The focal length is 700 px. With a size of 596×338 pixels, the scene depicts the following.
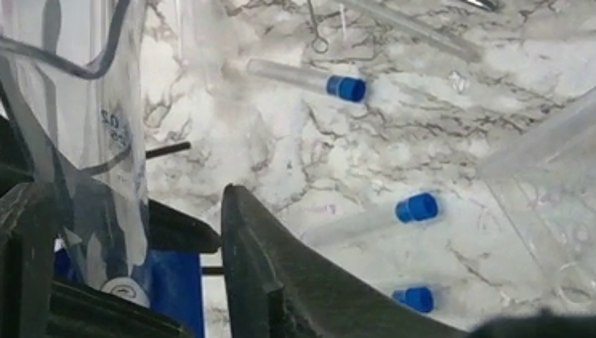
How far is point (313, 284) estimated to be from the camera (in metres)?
0.092

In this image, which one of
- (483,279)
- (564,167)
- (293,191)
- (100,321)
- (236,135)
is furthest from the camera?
(236,135)

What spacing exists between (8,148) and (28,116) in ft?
0.064

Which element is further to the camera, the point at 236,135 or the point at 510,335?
the point at 236,135

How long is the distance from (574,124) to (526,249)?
58mm

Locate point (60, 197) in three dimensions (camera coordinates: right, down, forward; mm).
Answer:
(-60, 8, 169)

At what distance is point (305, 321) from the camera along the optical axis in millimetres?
79

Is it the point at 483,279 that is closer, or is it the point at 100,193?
the point at 100,193

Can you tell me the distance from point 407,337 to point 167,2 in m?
0.459

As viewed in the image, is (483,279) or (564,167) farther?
(483,279)

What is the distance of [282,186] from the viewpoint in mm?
425

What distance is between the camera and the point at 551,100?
323 millimetres

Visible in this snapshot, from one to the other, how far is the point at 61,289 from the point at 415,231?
23.7cm

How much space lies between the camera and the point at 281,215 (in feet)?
1.394

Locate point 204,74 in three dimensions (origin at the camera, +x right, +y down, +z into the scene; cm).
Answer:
(-6.5, -6.5, 47.0)

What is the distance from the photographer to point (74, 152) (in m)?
0.162

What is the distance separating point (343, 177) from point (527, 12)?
12.7cm

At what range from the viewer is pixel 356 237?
389 millimetres

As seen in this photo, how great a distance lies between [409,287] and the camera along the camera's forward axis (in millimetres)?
370

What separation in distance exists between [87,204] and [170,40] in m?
0.345

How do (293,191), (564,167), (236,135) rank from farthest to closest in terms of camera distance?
1. (236,135)
2. (293,191)
3. (564,167)

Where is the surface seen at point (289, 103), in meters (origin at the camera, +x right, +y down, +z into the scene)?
(-0.007, -0.040, 0.422)

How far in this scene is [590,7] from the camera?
0.312 m
